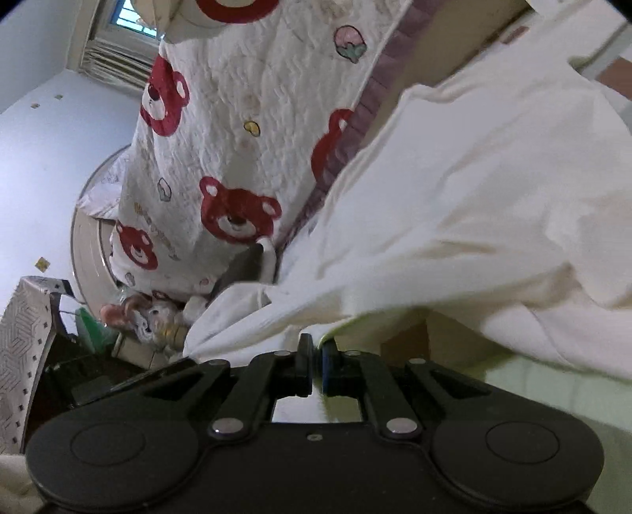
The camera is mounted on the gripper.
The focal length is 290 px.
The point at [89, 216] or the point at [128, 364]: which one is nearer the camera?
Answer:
point at [128, 364]
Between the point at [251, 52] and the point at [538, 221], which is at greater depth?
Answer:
point at [251, 52]
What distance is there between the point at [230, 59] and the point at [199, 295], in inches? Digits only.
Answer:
32.4
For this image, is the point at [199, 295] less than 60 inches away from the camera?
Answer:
Yes.
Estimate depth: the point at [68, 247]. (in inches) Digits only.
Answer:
48.6
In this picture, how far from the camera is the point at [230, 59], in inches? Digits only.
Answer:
19.1
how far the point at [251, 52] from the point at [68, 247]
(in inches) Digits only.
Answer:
59.5
